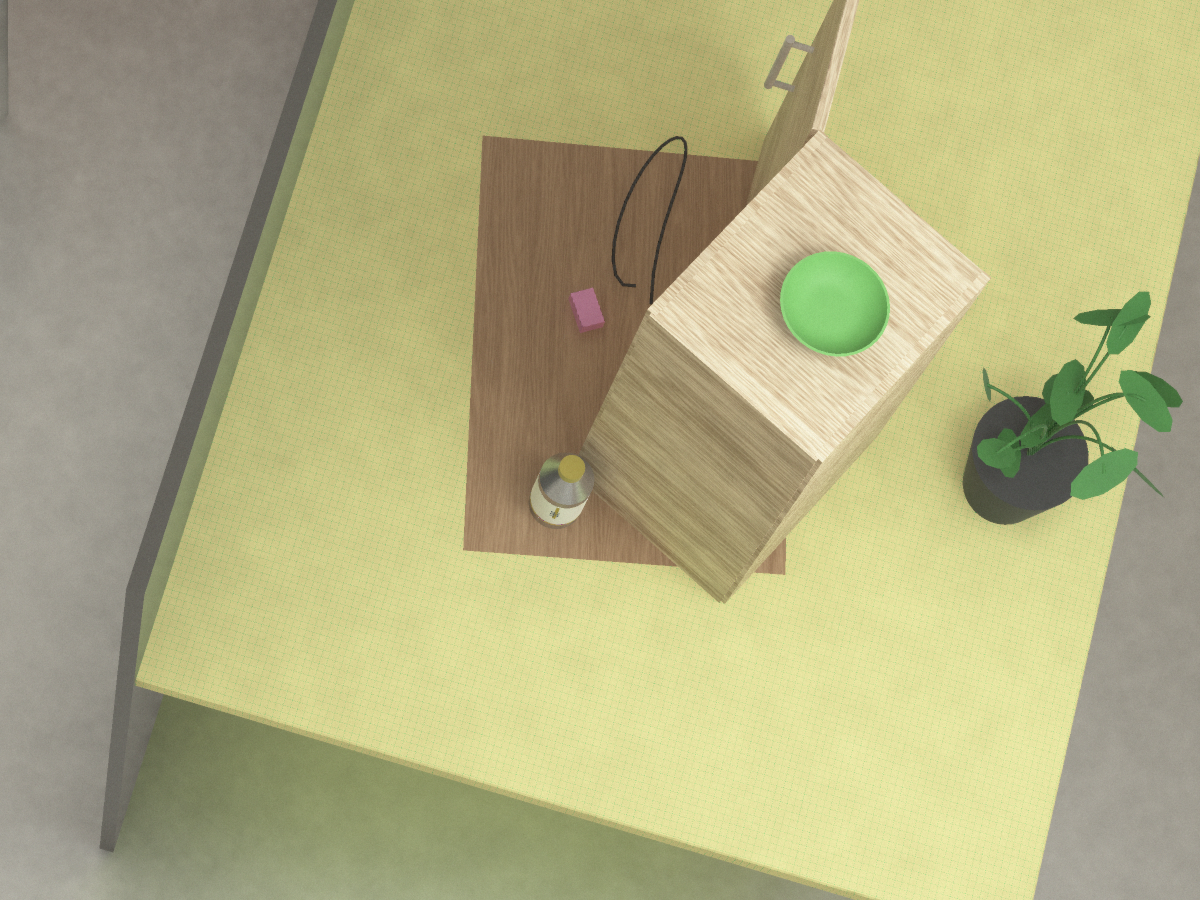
Q1. How far off is the point at column 1127, row 495 from whoever took this picture, in m?
A1. 5.35

Q2. If I'm looking through this camera, how far away is the bowl at column 835, row 303, in m?
A2. 3.76

Q3. What is the depth value of the block at column 586, row 310, in m?
A3. 4.29

Q4. So how far away from us is the point at column 1126, row 495 in this picture, in m?
A4. 5.35

Q5. What depth does the camera see the point at column 842, row 369 at, in m?
A5. 3.74

Q6. Measure the straight-line distance from the block at column 586, row 310 to the bowl at column 835, row 303. Give it in m.
A6. 0.59

Q7. Estimate the true distance between the bottle at column 561, row 490 and the point at column 842, row 369. Give it in m.
A7. 0.49

Q8. is the camera less than 8 meters away from the bottle at column 561, row 490
A8. Yes.

